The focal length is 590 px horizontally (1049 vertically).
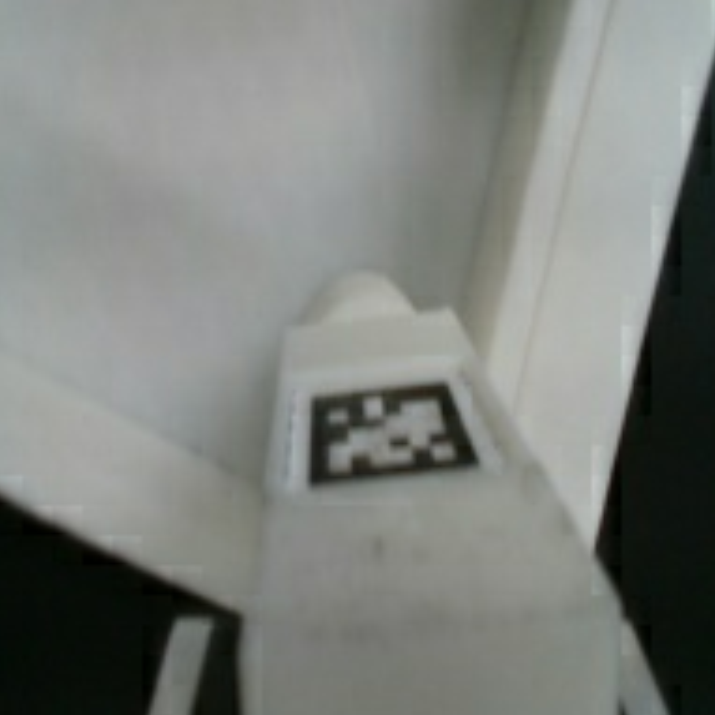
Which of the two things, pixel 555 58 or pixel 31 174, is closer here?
pixel 555 58

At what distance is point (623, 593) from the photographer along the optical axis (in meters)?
0.150

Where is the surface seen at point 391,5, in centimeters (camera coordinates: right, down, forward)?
(0.8, -4.4, 13.2)

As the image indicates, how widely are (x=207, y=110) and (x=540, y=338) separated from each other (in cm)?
7.7

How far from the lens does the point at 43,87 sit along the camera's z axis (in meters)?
0.130

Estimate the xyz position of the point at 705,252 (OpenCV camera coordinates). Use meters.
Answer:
(0.083, -0.014, 0.142)

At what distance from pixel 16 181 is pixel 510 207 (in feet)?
0.352

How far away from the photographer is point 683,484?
14.8 centimetres

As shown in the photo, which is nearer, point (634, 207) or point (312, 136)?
point (634, 207)

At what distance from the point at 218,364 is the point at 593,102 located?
86 mm

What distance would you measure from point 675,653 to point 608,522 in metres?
0.028

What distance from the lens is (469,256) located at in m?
0.138

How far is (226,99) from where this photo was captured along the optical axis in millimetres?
132

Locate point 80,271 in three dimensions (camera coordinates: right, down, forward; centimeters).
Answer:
(-6.3, -1.1, 13.4)

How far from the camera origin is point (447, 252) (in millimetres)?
138

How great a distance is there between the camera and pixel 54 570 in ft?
0.466

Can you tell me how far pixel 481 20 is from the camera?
0.133m

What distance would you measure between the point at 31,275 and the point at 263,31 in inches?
2.40

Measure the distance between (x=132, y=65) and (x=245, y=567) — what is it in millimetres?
67

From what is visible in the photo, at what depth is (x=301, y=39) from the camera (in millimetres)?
132

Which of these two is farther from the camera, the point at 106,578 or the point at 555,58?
the point at 106,578
